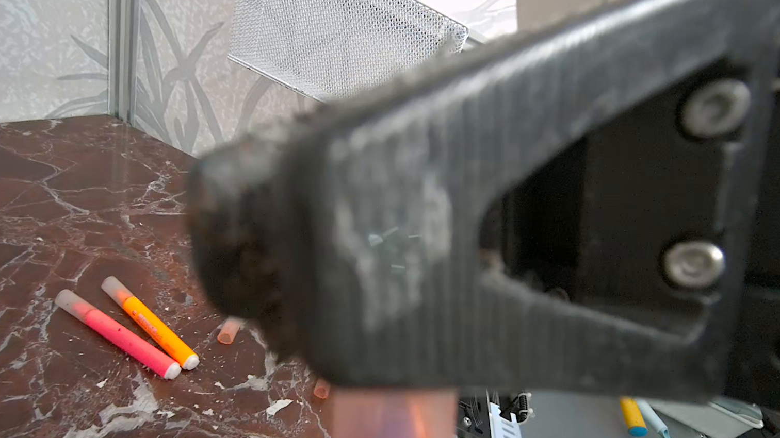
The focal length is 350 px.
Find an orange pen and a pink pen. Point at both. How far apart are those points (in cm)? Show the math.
Orange pen: pixel (122, 295), depth ≈ 35.3 cm
Pink pen: pixel (70, 302), depth ≈ 32.4 cm
Gap across the image ≈ 2.6 cm
Depth gap = 35.3 - 32.4 = 2.9 cm
Distance = √(gap across the image² + depth gap²) = √(2.6² + 2.9²) = 3.9 cm
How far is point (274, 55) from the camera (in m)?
0.62
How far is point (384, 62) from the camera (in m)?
0.60
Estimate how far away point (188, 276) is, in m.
0.43
